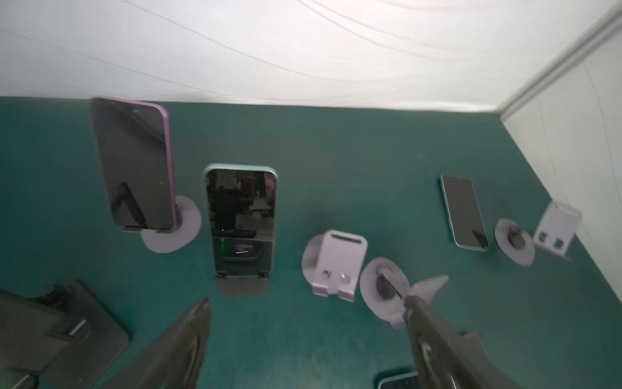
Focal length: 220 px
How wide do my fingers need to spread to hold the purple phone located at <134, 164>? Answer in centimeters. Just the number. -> 7.6
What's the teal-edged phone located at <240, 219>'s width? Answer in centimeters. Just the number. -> 7.0
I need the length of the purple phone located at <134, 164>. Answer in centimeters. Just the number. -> 14.8
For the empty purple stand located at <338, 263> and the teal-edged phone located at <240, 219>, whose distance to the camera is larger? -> empty purple stand
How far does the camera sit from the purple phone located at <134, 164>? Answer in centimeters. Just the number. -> 24.3
